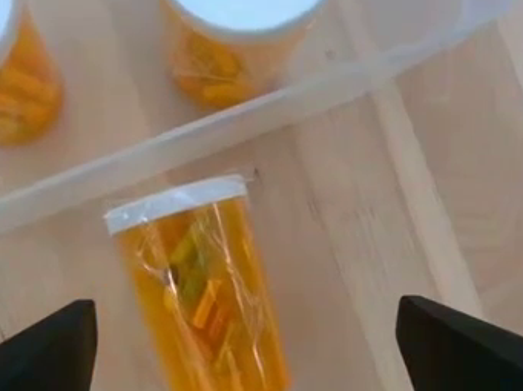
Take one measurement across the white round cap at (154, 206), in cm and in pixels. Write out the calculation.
Physical size ~ 4.2 cm
Edge pixels: (107, 221), (243, 181)
Apparent size = sqrt((243 - 107)**2 + (221 - 181)**2) = 142 px
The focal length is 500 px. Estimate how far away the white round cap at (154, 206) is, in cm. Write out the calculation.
Depth = focal length * physical size / apparent size = 500 * 4.2 / 142 = 14.8 cm
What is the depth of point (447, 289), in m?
0.179
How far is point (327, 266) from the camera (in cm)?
17.8
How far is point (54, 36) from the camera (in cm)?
17.8
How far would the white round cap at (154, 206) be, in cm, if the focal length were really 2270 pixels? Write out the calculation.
Depth = focal length * physical size / apparent size = 2270 * 4.2 / 142 = 67.1 cm
